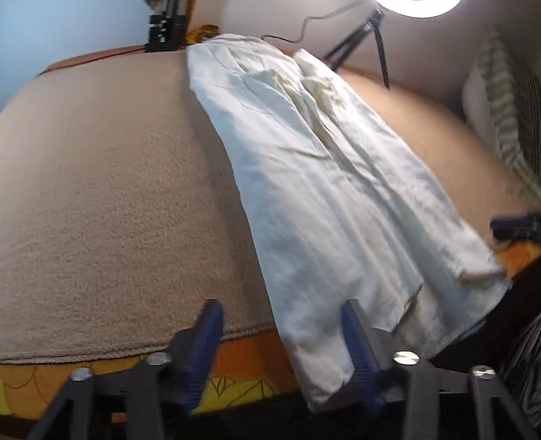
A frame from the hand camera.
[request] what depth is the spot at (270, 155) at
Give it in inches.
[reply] About 9.7 inches
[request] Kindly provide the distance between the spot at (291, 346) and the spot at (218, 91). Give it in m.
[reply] About 0.290 meters
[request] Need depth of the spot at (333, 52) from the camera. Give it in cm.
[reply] About 59.8 centimeters
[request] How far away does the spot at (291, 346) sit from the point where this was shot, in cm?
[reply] About 14.3 centimeters
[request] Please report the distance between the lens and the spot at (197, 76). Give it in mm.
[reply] About 337 millimeters
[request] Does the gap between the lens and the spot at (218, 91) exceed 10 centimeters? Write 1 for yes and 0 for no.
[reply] 1
